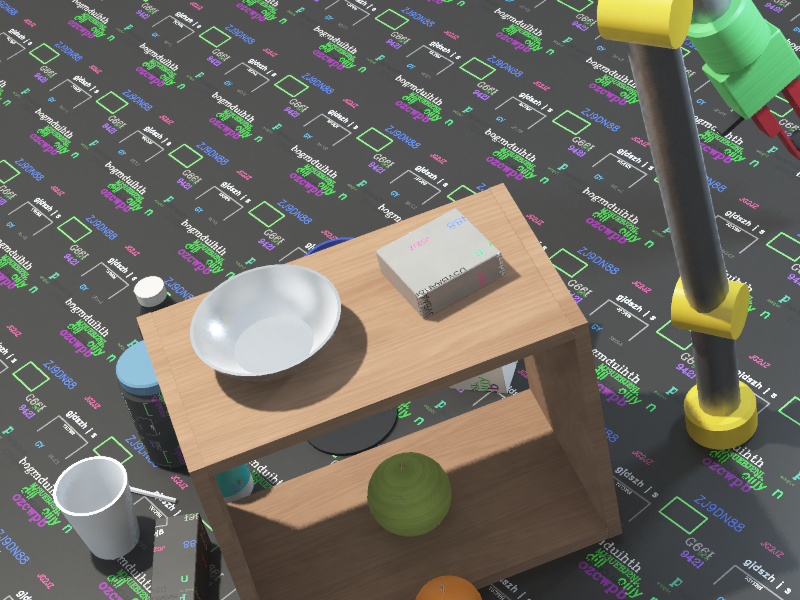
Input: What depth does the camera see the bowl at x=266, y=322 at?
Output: 1.64 meters
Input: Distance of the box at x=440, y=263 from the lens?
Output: 1.61 meters
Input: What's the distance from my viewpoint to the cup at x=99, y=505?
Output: 1.88 meters
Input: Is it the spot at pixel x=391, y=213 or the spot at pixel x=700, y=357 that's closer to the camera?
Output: The spot at pixel x=700, y=357
